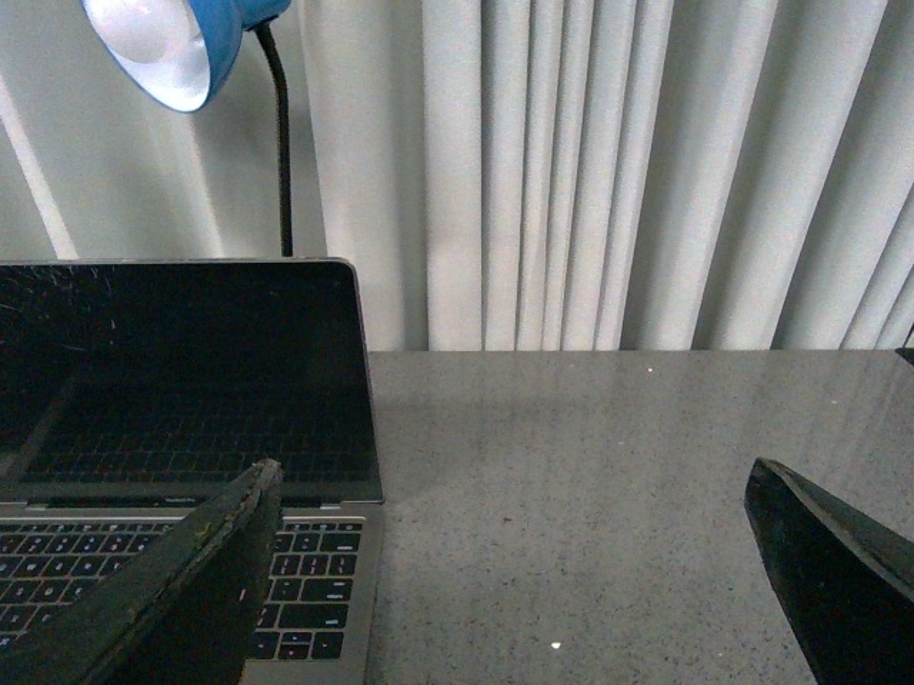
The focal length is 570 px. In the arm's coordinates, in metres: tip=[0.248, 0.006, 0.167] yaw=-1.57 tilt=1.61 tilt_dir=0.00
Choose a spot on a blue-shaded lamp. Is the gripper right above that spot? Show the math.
Blue-shaded lamp: at (180, 44)
Spot straight below the gripper: below the image
Gap right in the image ~ -0.184 m
Gap up in the image ~ 0.330 m
Image right, in the arm's axes = (cos(yaw), sin(yaw)) = (cos(-1.57), sin(-1.57)) = (0.001, -1.000)
Image up, in the arm's axes = (-sin(yaw), cos(yaw)) = (1.000, 0.001)
Move = gap right * image right + gap up * image up = -0.184 * (0.001, -1.000) + 0.330 * (1.000, 0.001) = (0.330, 0.184) m
Goal = tip + move = (0.248, 0.006) + (0.330, 0.184) = (0.578, 0.190) m
Length of the move = sqrt(0.330**2 + 0.184**2) = 0.378 m
Lined up (within 0.02 m)? 0.378 >= 0.02, so no
